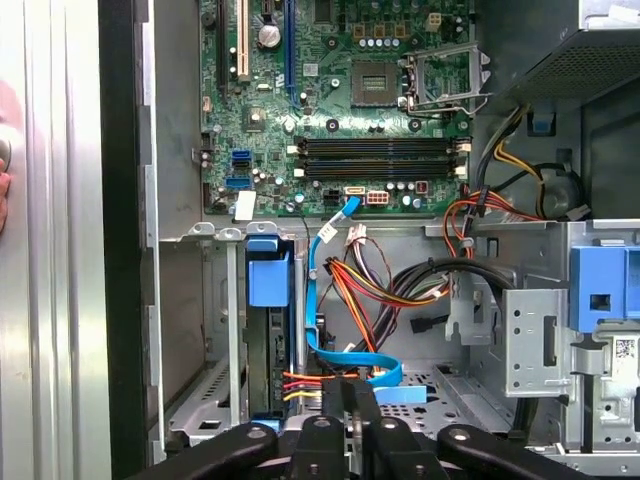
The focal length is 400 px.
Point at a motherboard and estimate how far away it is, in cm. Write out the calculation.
Location: (336, 100)
Opposite edges: (202, 108), (471, 108)
Span in pixels = 471 - 202 = 269 px
Real span ≈ 24.4 cm
Distance from the camera = focal length × real span / span in pixels = 400 × 24.4 / 269 = 36.3 cm
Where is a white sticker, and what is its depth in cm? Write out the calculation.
Location: (245, 204)
Opposite edges: (242, 220), (247, 191)
Span in pixels = √((247 - 242)² + (220 - 191)²) = 29 px
Real span ≈ 2.4 cm
Distance from the camera = focal length × real span / span in pixels = 400 × 2.4 / 29 = 33.1 cm
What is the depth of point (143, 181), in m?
0.215
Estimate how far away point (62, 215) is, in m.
0.389
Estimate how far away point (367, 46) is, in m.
0.362
